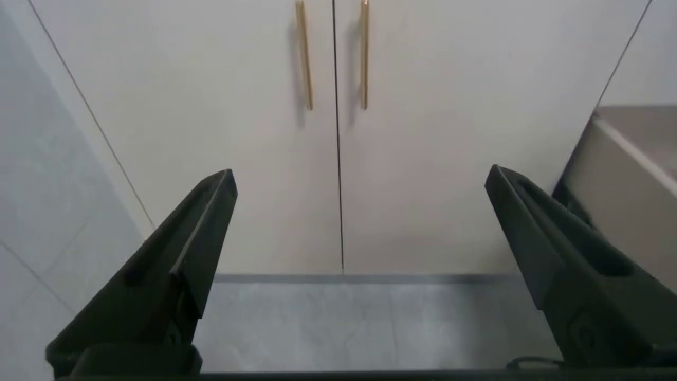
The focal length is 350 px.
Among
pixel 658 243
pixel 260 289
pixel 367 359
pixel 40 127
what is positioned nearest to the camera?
pixel 658 243

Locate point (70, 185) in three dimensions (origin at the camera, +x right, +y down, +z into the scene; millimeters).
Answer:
(-415, -21, 531)

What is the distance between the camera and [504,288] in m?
0.847

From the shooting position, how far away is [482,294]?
2.747 ft

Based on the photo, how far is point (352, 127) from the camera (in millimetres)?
528

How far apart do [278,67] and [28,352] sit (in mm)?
528

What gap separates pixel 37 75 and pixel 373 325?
769 mm

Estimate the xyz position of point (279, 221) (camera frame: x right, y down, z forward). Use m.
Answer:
(-0.106, 0.045, 0.671)

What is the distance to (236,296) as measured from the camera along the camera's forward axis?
2.829 feet

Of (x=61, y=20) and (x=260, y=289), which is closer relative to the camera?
(x=61, y=20)

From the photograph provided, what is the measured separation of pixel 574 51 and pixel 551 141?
14.0 cm

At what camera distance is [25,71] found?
0.459 metres

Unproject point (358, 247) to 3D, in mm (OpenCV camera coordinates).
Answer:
(51, 102, 720)

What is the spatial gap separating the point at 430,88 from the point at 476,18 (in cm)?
10.3

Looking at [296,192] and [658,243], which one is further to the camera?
[296,192]

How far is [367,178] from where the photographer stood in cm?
59.6

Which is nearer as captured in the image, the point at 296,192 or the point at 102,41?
the point at 102,41

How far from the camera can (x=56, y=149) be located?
50.6 cm

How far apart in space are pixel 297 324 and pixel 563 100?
690 millimetres

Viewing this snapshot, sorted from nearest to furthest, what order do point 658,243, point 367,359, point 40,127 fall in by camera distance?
point 658,243, point 40,127, point 367,359

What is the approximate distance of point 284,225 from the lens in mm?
680

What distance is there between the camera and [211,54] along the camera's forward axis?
459mm

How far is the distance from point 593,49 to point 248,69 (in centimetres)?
46.5
